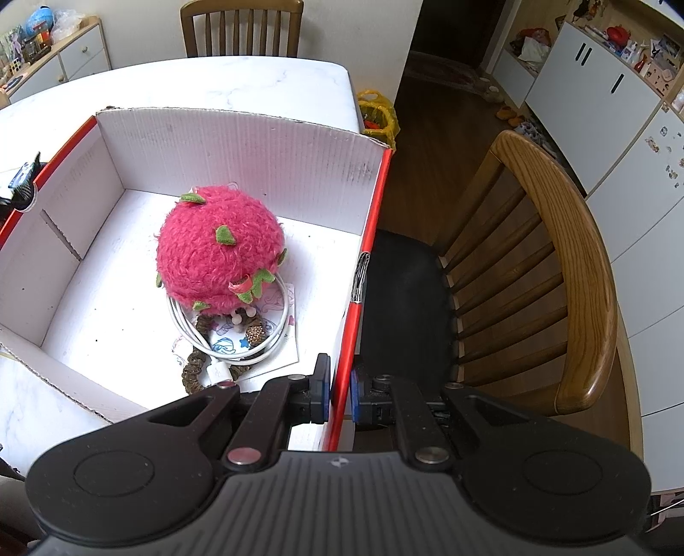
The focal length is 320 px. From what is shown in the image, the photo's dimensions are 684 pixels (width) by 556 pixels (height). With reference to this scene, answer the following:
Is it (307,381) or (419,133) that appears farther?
(419,133)

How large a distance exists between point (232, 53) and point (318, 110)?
2.951 feet

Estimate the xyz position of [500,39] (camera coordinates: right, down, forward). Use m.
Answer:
(1.324, -2.040, 1.862)

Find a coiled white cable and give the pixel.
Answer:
(230, 345)

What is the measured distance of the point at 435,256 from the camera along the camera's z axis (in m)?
0.684

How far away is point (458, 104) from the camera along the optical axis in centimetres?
189.3

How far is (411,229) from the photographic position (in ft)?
4.144

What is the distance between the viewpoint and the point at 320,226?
0.947 ft

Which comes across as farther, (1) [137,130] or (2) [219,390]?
(1) [137,130]

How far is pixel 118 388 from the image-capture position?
0.645 feet

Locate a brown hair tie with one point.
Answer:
(191,372)

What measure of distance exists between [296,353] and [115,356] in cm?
15.2

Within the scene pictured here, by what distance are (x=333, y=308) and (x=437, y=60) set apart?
9.350 feet

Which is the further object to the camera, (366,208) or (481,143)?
(481,143)

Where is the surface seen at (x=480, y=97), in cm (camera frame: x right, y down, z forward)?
(107.5, -144.6, 202.9)

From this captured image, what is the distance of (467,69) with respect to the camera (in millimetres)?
2221

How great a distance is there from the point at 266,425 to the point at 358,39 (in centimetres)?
129.4

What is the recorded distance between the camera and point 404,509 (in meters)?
0.041

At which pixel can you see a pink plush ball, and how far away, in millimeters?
(218, 247), 184 millimeters

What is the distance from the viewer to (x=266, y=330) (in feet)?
0.764
